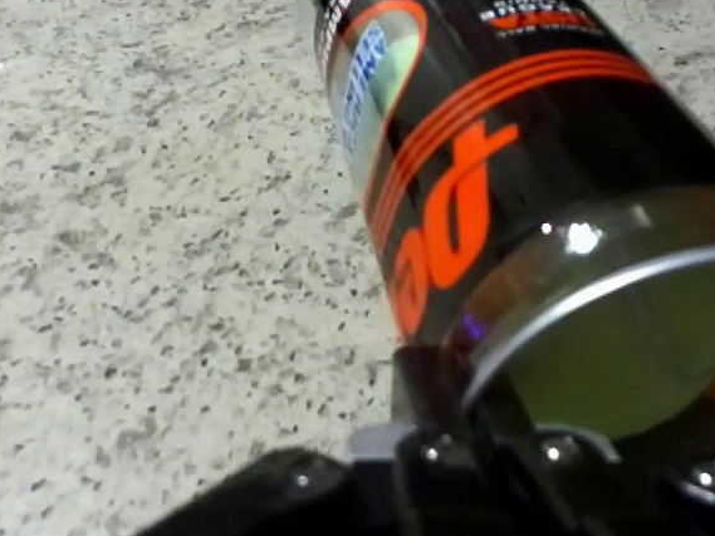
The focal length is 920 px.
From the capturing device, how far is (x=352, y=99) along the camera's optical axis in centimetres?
22.4

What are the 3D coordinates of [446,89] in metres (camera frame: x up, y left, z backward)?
(0.036, -0.018, -0.193)

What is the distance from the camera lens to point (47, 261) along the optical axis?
0.267m

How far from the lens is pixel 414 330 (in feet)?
0.572

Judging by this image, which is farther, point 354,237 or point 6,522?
point 354,237

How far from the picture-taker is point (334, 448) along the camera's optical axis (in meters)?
0.211

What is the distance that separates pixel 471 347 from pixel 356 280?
0.103 m

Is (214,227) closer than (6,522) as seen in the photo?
No

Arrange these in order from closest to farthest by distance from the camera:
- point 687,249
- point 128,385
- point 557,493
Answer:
point 557,493, point 687,249, point 128,385

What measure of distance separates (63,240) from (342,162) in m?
0.092

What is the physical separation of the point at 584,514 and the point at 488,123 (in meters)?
0.092

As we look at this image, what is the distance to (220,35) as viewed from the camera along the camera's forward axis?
1.248 ft

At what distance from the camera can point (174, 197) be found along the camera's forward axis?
290 millimetres

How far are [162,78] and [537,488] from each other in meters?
0.271

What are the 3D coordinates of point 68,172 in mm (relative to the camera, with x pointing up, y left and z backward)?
(32, 98, -304)

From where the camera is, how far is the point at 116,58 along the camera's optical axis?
0.369 meters

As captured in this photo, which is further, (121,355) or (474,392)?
(121,355)

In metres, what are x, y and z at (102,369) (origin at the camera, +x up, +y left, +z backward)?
(-0.026, 0.066, -0.231)

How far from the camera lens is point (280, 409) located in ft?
0.723

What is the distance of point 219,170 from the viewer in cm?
30.2

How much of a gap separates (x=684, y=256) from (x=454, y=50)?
7.5cm

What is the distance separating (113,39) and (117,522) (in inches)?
9.73

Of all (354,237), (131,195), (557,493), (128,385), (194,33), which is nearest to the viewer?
(557,493)
